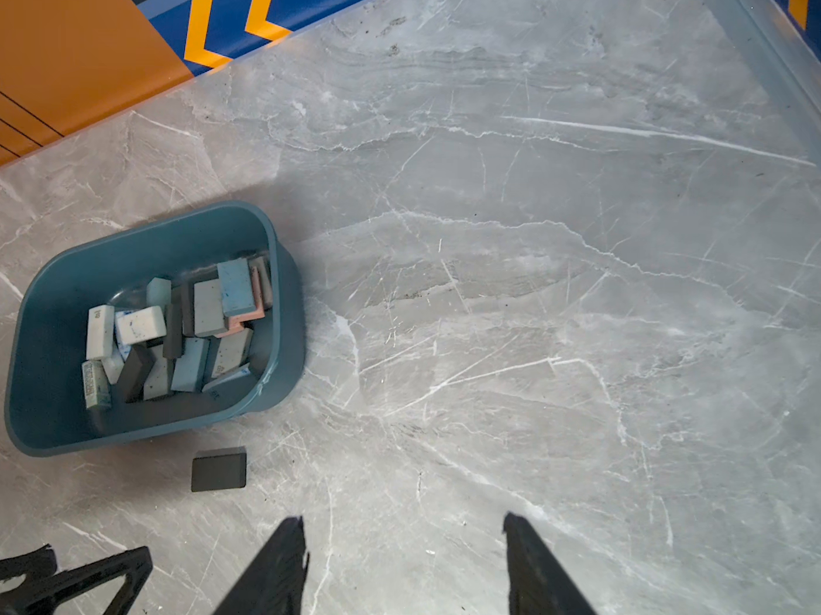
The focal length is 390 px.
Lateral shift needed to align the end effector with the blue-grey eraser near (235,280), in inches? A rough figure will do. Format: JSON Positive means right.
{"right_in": -6}
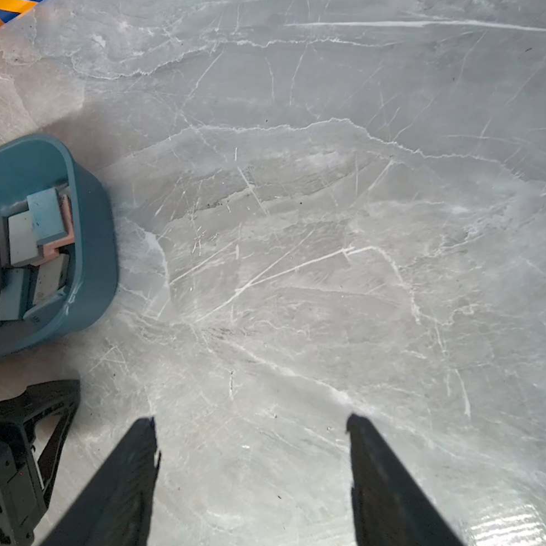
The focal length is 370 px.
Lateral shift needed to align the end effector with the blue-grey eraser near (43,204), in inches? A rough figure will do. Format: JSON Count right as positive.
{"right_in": -7}
